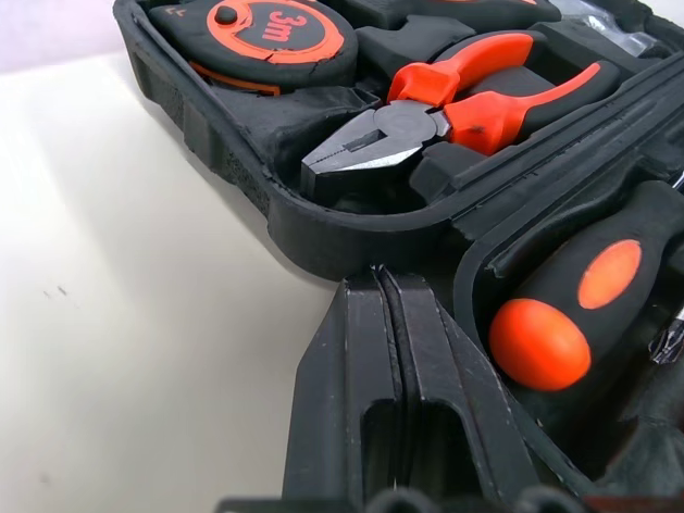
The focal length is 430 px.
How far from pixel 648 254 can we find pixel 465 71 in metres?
0.075

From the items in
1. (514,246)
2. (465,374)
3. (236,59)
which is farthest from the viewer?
(236,59)

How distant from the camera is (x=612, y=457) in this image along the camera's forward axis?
0.082 meters

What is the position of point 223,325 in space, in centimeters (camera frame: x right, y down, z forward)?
(-2.9, 1.7, 10.4)

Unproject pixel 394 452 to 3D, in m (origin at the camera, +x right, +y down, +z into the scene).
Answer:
(0.007, 0.028, 0.061)

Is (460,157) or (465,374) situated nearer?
(465,374)

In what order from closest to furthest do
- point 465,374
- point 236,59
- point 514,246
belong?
point 465,374, point 514,246, point 236,59

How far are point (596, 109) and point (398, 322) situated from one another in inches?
3.95

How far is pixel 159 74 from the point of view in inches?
4.38

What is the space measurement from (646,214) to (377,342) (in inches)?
3.37

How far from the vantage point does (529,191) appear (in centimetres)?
9.7

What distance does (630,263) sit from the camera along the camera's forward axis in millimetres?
101

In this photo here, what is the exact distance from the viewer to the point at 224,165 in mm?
106

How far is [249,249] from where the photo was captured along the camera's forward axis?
11.7 centimetres

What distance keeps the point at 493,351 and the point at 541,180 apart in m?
0.042

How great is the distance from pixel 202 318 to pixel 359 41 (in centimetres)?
10.4

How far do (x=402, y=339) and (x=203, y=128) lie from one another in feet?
0.238

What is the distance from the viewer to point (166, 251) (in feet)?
0.372

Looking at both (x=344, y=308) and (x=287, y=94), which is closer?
(x=344, y=308)

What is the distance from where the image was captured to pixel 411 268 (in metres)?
0.096

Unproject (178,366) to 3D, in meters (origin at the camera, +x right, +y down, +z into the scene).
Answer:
(-0.037, 0.025, 0.097)

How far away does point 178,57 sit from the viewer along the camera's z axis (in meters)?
0.108
